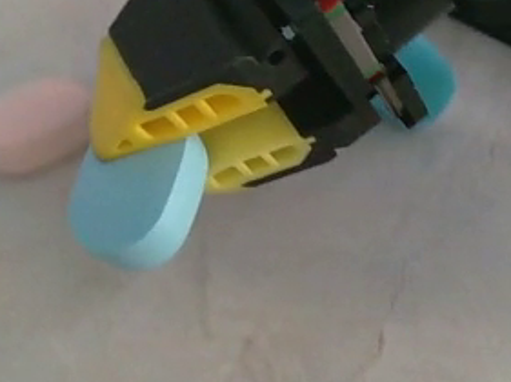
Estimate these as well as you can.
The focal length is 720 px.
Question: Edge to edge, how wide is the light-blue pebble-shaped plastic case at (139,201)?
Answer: 4.6 centimeters wide.

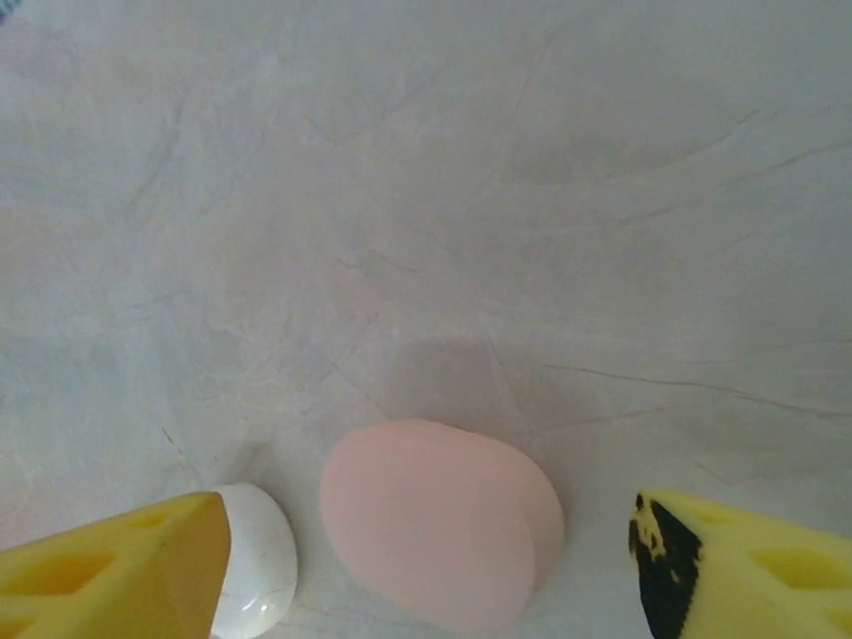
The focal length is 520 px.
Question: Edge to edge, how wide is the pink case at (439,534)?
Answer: 5.6 centimeters wide.

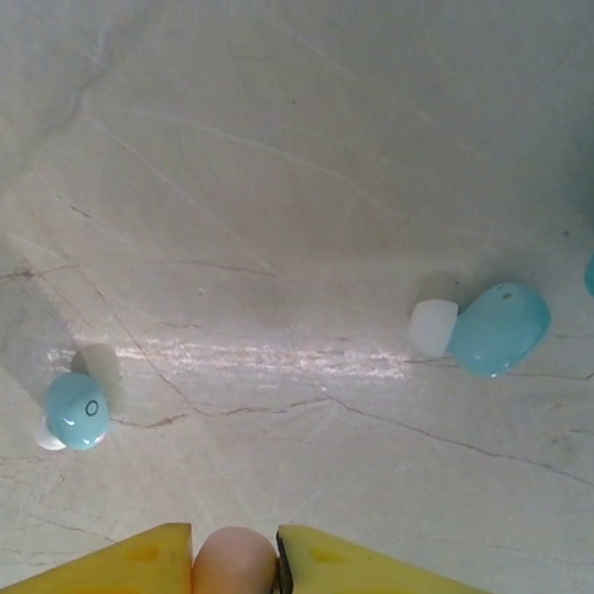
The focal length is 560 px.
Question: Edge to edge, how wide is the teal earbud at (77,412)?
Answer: 1.6 centimeters wide.

